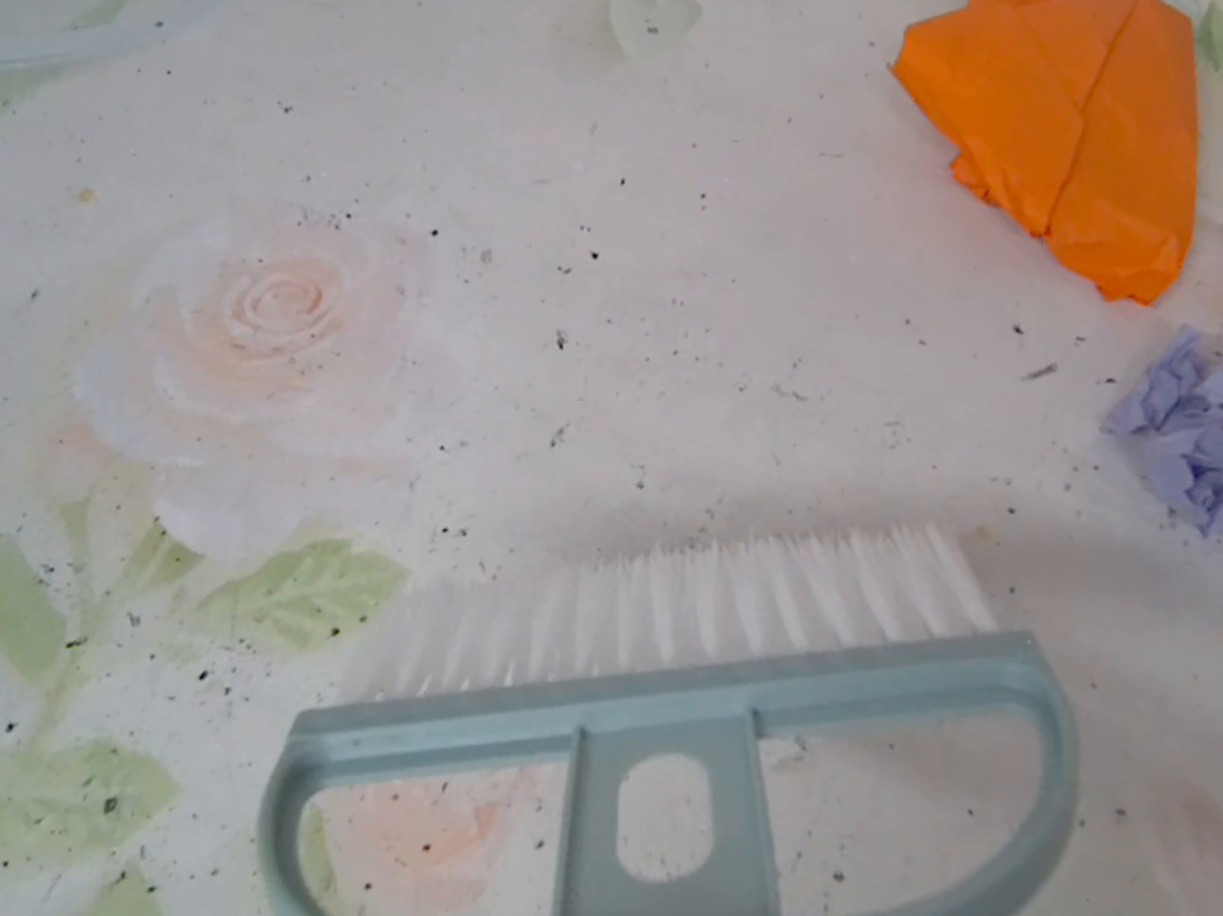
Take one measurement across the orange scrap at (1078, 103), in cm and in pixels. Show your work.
Physical span ≈ 8.5 cm
Endpoints: (959, 9), (1196, 197)
Span in pixels = √((1196 − 959)² + (197 − 9)²) = 303 px
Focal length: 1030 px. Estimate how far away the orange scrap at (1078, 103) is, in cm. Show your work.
Depth = focal length × physical span / span in pixels = 1030 × 8.5 / 303 = 28.9 cm
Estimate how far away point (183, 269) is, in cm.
31.8
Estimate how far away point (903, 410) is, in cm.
27.8
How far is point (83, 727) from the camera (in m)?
0.25
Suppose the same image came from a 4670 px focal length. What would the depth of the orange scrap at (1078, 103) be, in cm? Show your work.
Depth = focal length × physical span / span in pixels = 4670 × 8.5 / 303 = 131.0 cm
